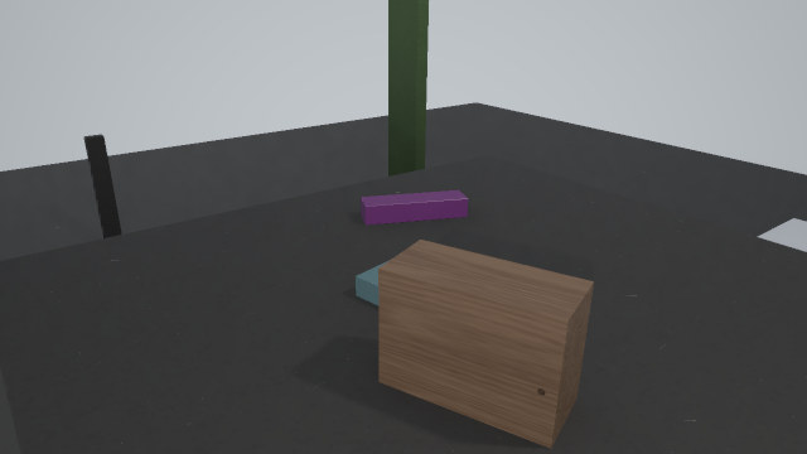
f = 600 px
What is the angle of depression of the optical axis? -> approx. 22 degrees
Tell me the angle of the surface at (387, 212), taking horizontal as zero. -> approx. 90 degrees
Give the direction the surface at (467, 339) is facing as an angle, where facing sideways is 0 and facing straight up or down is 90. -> approx. 0 degrees
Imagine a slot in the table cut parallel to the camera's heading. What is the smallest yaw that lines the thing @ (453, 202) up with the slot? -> approx. 76 degrees
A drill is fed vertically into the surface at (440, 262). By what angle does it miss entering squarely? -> approx. 0 degrees
